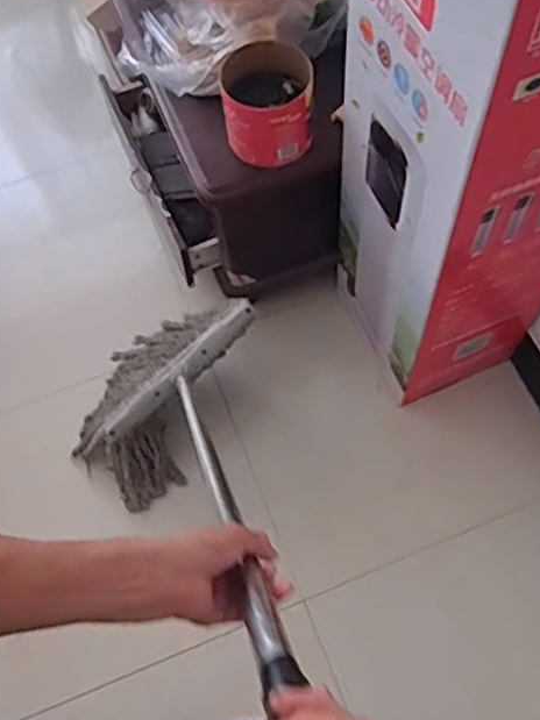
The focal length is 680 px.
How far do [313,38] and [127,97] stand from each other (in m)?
0.613

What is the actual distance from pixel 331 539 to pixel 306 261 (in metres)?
0.616

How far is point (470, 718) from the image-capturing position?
1.261 m

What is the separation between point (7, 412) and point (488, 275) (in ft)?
3.712

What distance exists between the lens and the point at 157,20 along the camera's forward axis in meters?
1.329

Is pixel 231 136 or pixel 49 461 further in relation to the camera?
pixel 49 461

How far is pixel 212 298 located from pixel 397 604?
773 millimetres

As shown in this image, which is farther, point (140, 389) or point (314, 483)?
point (314, 483)

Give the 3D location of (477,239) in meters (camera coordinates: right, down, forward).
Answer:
(0.292, -0.169, 0.960)

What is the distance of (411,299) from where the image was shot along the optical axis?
114.5 centimetres

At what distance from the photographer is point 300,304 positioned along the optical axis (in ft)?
5.194

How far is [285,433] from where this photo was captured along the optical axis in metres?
1.571

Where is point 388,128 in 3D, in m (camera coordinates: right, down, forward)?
(0.172, -0.335, 1.009)

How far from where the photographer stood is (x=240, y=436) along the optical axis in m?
1.600

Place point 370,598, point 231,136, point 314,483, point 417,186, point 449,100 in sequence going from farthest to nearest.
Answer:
point 314,483
point 370,598
point 231,136
point 417,186
point 449,100

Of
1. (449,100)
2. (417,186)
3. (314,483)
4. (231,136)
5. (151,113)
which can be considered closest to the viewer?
(449,100)

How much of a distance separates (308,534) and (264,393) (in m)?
0.373

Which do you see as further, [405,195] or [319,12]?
[319,12]

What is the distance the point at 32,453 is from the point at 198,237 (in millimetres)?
640

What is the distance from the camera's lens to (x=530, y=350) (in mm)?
1415

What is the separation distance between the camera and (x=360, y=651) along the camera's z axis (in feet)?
4.315

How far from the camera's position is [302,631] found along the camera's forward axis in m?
1.314

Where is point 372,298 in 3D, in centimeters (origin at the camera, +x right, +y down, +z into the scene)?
(22.1, -13.1, 146.3)
